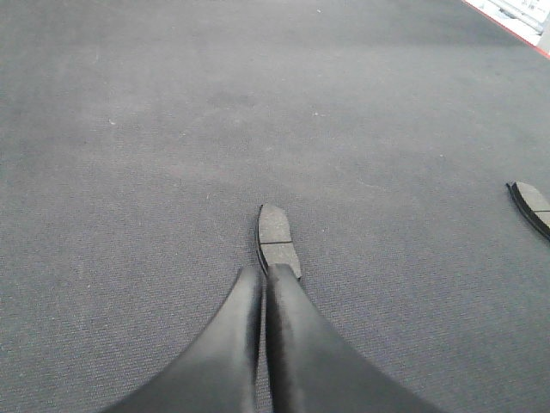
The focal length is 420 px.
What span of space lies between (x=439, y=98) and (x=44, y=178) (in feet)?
1.945

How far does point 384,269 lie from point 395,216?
0.081 m

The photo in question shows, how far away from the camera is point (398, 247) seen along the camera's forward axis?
17.48 inches

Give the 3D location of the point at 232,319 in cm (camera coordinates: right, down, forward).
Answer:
(-0.6, 2.7, 8.6)

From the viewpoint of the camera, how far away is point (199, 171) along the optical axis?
1.593 ft

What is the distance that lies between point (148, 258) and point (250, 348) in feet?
1.081

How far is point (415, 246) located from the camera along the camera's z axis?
0.448 m

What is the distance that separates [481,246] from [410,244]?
0.269 feet

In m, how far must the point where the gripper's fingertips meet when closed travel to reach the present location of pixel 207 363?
0.051

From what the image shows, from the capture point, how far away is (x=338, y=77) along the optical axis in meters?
0.709

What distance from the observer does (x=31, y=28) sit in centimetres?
68.6

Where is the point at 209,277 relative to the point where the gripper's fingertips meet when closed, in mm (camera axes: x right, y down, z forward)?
(-50, 51, 263)

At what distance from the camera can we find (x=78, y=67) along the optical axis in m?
0.617

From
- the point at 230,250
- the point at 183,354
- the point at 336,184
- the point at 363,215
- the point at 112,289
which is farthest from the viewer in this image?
the point at 336,184

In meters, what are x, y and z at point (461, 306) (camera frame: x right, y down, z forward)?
(0.184, 0.111, 0.401)

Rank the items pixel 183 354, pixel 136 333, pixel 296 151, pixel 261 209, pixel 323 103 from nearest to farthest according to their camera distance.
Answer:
1. pixel 183 354
2. pixel 136 333
3. pixel 261 209
4. pixel 296 151
5. pixel 323 103

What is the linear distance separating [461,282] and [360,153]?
20.5 cm

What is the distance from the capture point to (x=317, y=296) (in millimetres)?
386

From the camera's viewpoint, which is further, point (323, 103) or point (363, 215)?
point (323, 103)

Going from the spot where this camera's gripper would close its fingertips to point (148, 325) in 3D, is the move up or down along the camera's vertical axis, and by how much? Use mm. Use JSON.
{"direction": "down", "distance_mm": 80}

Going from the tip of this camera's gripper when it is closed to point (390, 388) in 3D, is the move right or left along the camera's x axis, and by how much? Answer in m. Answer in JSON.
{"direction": "right", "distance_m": 0.019}

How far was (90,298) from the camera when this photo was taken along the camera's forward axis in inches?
13.83

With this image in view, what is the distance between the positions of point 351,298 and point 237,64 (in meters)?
0.447

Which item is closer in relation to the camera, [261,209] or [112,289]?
[112,289]

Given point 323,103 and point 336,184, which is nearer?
point 336,184

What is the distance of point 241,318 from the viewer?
0.087 metres

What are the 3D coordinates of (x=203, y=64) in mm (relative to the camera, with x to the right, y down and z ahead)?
(-97, -196, 677)
